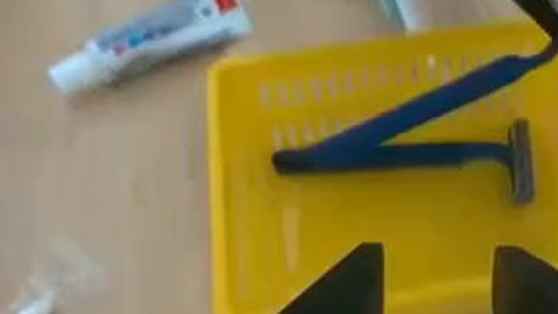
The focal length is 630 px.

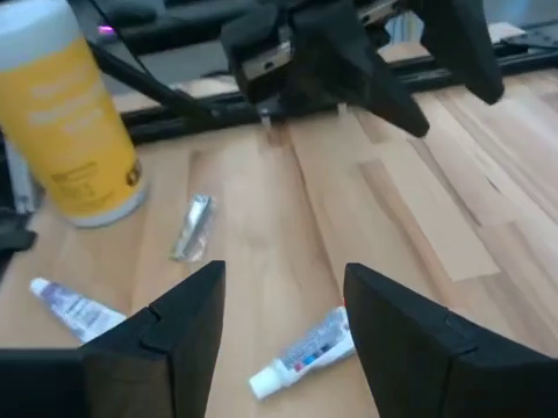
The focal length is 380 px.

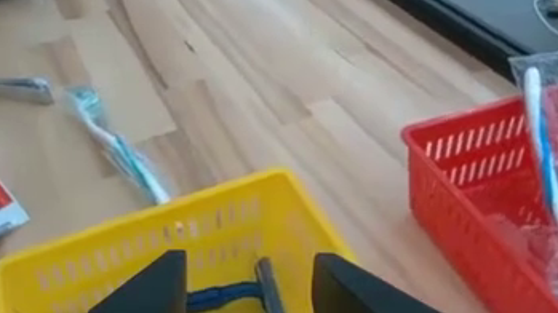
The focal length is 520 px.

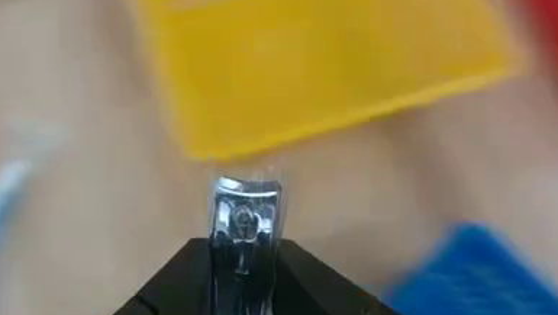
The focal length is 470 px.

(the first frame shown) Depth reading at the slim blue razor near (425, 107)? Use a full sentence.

The distance between the lens and the slim blue razor near (425, 107) is 9.7 in.

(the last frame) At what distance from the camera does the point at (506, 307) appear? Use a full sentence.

The z-distance from the camera to the point at (506, 307) is 8.3 in.

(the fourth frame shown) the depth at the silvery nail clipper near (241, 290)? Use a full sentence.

Seen from the camera, the silvery nail clipper near (241, 290) lies at a depth of 4.2 in.

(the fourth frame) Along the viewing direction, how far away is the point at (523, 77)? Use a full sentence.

From where the picture was taken, the point at (523, 77) is about 11.7 in away.

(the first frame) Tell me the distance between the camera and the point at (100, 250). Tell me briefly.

The point at (100, 250) is at a depth of 11.3 in.

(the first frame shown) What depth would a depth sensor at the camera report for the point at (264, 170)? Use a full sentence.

The z-distance from the camera to the point at (264, 170) is 11.3 in.

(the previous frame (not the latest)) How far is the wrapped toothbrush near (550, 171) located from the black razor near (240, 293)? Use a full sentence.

The 3D distance between the wrapped toothbrush near (550, 171) and the black razor near (240, 293) comes to 6.8 in.

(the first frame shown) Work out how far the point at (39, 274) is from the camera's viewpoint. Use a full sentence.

The range from the camera to the point at (39, 274) is 11.3 in.

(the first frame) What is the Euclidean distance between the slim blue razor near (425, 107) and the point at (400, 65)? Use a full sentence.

The straight-line distance between the slim blue razor near (425, 107) and the point at (400, 65) is 1.0 in.

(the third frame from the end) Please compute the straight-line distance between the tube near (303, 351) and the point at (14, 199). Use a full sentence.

The real-world distance between the tube near (303, 351) and the point at (14, 199) is approximately 16.5 in.

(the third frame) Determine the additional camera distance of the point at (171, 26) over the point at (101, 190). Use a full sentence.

Seen from the camera, the point at (171, 26) lies further off than the point at (101, 190) by about 6.2 in.

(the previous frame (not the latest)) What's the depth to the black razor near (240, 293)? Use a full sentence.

By my estimate, the black razor near (240, 293) is 10.4 in from the camera.

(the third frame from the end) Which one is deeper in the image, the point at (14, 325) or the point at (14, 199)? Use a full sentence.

Between the point at (14, 325) and the point at (14, 199), the one that lies farther from the camera is the point at (14, 199).

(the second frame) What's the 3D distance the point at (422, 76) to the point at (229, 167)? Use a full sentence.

distance from the point at (422, 76) to the point at (229, 167) is roughly 12.2 in

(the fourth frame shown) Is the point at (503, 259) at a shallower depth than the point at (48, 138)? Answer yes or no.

yes

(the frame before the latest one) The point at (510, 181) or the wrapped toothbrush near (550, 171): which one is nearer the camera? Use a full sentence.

Between the point at (510, 181) and the wrapped toothbrush near (550, 171), the one closer to the camera is the wrapped toothbrush near (550, 171).

